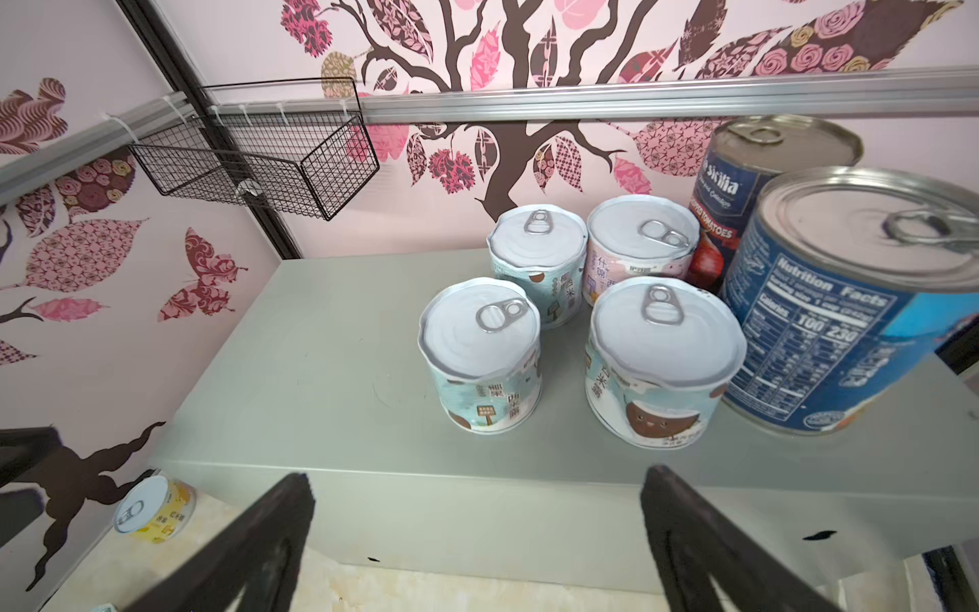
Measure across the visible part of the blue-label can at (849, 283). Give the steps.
True span ≈ 12.0 cm
Edge pixels: (849, 167), (849, 420)
Span in pixels = 420 - 167 = 253 px
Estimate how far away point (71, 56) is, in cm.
49.9
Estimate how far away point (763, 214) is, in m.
0.164
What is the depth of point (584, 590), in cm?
43.2
